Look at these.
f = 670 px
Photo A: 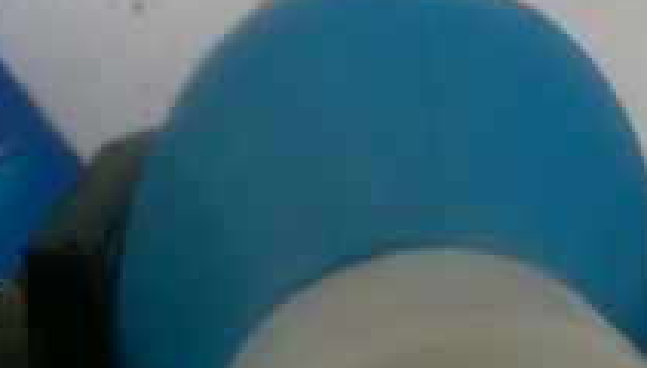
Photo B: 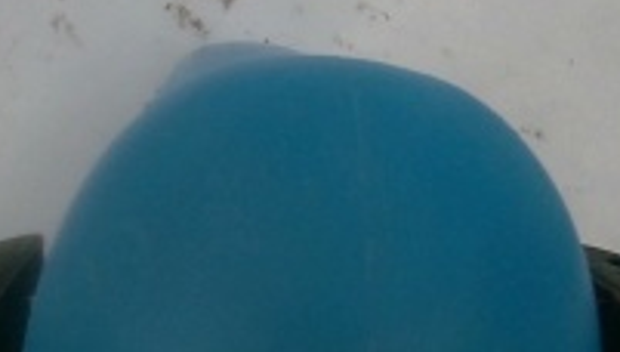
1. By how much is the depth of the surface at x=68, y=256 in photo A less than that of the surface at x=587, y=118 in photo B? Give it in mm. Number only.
164
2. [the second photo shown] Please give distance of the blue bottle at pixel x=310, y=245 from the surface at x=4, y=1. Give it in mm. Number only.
172
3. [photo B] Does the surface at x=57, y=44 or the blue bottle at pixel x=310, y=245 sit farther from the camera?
surface at x=57, y=44
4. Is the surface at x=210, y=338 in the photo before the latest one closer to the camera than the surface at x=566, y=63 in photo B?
yep
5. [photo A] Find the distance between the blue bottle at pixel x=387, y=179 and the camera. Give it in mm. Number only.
72
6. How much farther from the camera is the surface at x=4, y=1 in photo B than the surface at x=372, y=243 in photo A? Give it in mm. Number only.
131
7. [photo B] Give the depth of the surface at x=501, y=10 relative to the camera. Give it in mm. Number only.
228
